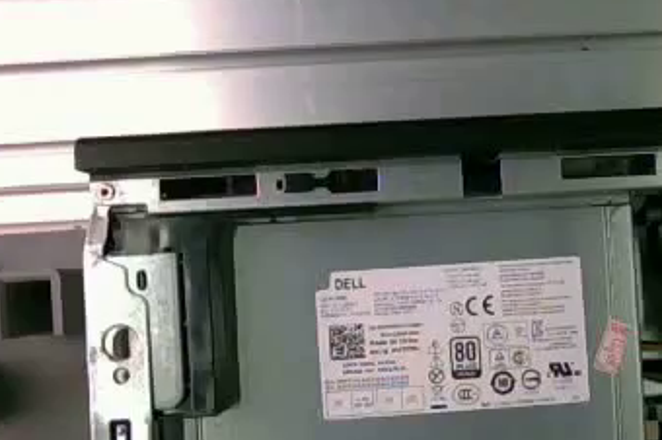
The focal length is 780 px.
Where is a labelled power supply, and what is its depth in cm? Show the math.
Pixel: (419, 355)
Endpoints: (238, 353), (606, 332)
Apparent span = √((606 − 238)² + (353 − 332)²) = 369 px
Physical span ≈ 10.6 cm
Depth = focal length × physical span ÷ apparent span = 780 × 10.6 ÷ 369 = 22.4 cm
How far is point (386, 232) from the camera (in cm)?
22.3
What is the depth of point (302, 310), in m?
0.22
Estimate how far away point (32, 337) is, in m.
0.37
